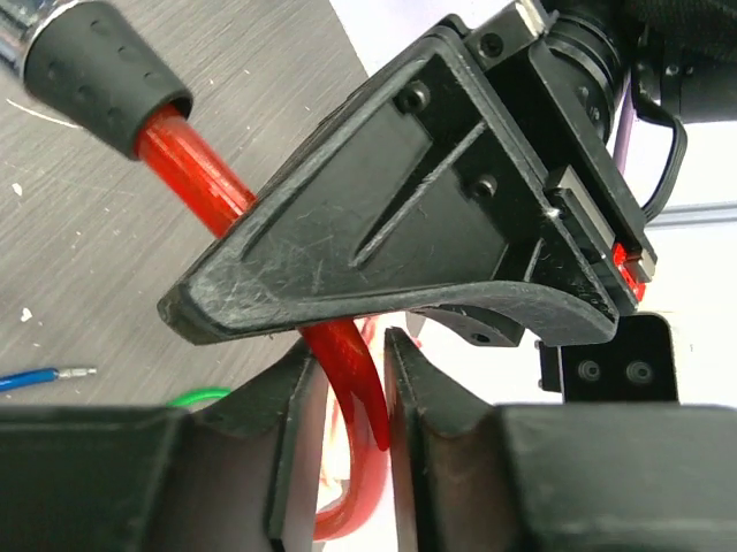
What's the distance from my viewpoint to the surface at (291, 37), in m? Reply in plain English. The z-distance from the camera to the surface at (291, 37) is 0.615 m.
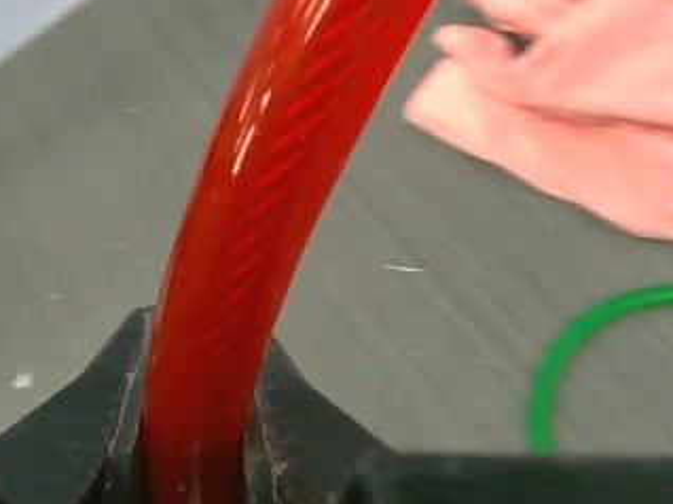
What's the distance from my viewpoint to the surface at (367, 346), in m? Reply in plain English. The z-distance from the camera to the surface at (367, 346) is 0.562 m.
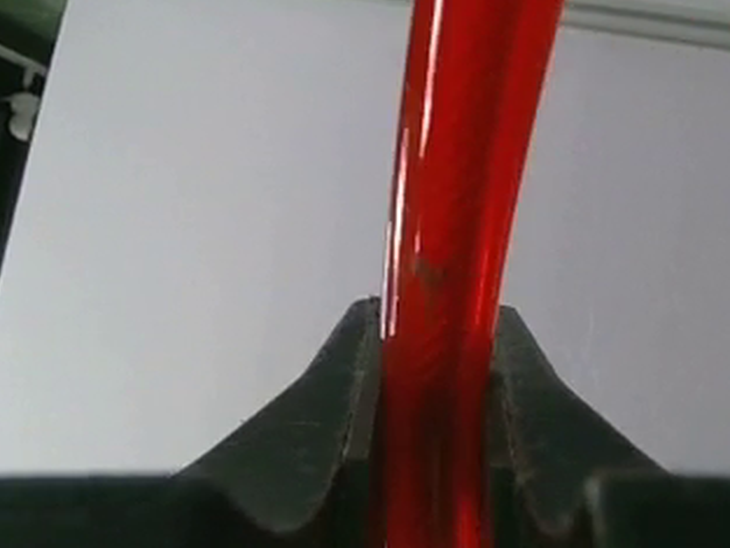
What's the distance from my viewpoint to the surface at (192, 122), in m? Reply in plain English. The z-distance from the camera to the surface at (192, 122) is 1.007 m.
